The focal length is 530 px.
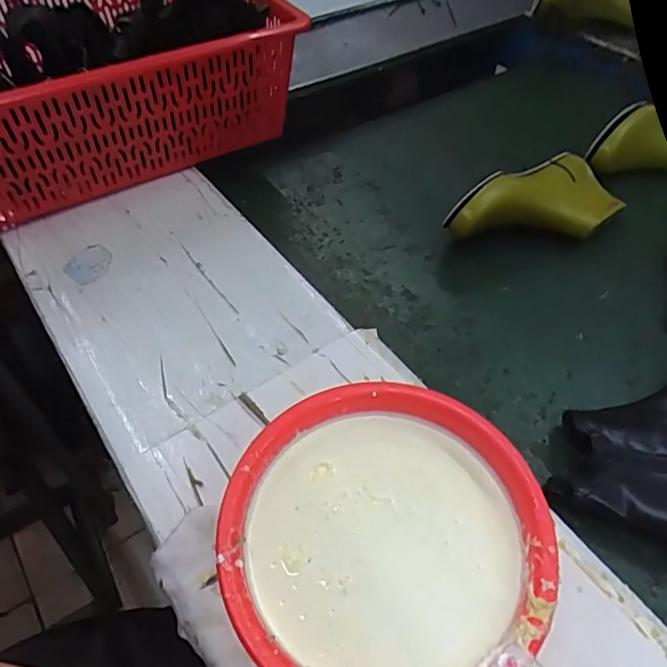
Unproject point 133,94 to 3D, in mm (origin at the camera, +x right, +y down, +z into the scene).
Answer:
(-210, -251, 551)

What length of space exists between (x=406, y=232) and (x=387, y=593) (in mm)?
447

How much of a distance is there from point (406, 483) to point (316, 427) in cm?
7.1

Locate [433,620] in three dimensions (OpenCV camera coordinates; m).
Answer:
(0.056, 0.162, 0.296)

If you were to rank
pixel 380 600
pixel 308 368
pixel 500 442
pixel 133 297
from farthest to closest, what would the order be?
pixel 133 297 > pixel 308 368 > pixel 500 442 > pixel 380 600

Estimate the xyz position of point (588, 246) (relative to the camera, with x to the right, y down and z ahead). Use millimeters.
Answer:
(306, -104, 629)

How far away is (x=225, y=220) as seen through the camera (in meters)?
0.589

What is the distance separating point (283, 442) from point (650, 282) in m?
0.477

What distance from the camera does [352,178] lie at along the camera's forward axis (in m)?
0.718

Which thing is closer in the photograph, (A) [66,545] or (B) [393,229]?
(B) [393,229]

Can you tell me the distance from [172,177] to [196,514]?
0.429 m

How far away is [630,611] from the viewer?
343 millimetres

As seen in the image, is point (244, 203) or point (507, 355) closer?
point (507, 355)

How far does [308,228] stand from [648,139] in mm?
464

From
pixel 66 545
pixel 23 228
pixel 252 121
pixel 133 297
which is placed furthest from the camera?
pixel 66 545

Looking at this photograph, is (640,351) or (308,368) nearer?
(308,368)

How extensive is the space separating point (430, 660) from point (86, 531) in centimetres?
100.8

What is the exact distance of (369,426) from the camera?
1.212ft

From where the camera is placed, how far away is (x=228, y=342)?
483 mm

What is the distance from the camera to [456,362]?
519 millimetres

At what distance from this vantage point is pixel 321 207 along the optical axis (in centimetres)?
68.2

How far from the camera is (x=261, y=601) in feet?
0.985

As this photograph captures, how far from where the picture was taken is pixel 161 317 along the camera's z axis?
0.501 metres
